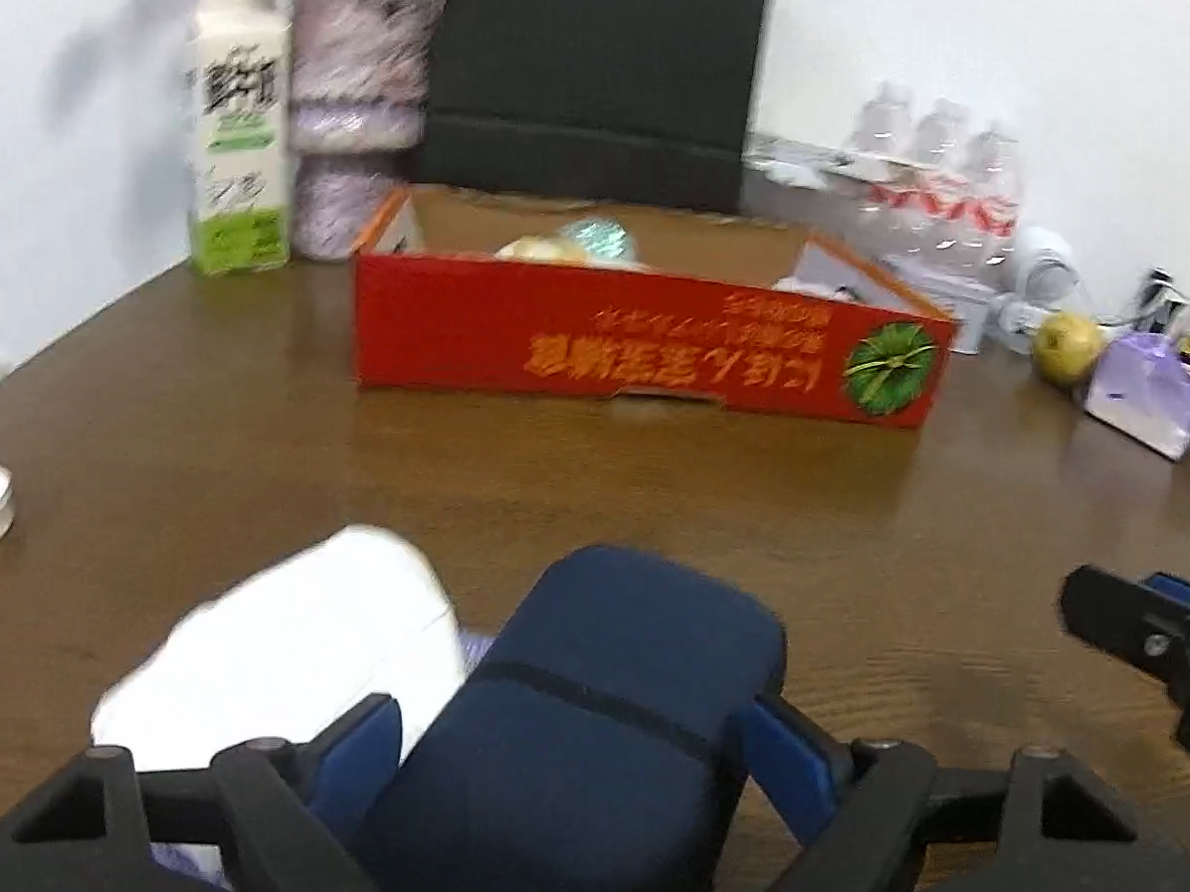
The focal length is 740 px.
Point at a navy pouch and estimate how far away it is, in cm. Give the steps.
Pixel: (581, 747)
Edges: (451, 702), (738, 801)
Apparent span = √((738 − 451)² + (801 − 702)²) = 304 px
Physical span ≈ 5.9 cm
Depth = focal length × physical span / apparent span = 740 × 5.9 / 304 = 14.4 cm
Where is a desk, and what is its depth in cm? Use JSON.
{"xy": [183, 478], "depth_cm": 27.9}
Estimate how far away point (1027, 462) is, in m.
0.406
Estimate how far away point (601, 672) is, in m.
0.145
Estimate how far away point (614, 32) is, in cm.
48.4
